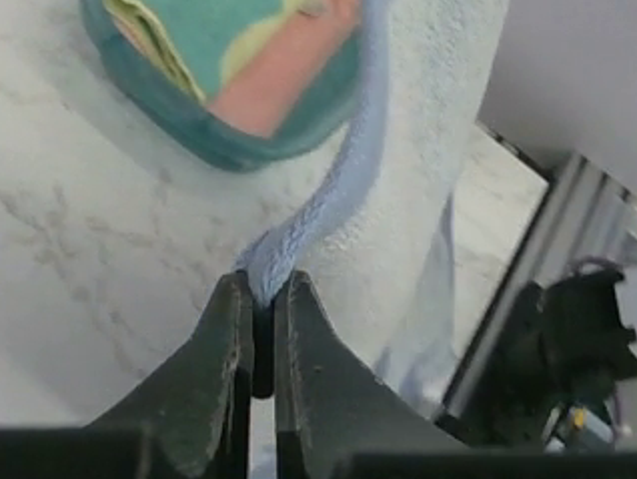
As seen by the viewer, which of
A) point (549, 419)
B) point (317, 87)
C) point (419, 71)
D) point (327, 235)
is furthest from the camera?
point (317, 87)

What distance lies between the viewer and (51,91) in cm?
65.5

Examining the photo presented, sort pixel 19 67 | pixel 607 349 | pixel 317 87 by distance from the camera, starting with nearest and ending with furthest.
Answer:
pixel 607 349 < pixel 19 67 < pixel 317 87

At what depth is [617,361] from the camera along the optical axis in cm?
59.6

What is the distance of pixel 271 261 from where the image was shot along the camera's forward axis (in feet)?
0.451

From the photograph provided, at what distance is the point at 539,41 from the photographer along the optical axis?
0.831 metres

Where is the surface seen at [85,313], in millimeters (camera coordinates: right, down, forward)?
(-174, 55, 582)

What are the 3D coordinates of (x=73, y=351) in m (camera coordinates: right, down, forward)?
(-0.178, 0.081, 0.566)

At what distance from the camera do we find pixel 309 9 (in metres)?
0.783

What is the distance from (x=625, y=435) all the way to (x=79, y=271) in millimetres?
511

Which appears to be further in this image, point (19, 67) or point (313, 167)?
point (313, 167)

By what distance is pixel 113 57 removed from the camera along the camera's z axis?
611mm

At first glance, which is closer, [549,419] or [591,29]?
[549,419]

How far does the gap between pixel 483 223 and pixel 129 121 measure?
0.362m

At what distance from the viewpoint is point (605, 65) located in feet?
2.681

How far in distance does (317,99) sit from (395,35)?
22.76 inches

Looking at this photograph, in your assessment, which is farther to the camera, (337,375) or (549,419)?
(549,419)

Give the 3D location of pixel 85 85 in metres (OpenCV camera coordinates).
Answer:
(-0.205, -0.135, 0.672)

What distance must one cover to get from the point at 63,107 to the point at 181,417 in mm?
623

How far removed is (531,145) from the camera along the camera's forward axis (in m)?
0.922

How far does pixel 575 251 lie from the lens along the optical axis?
82.7 centimetres

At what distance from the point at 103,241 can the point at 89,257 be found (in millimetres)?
18
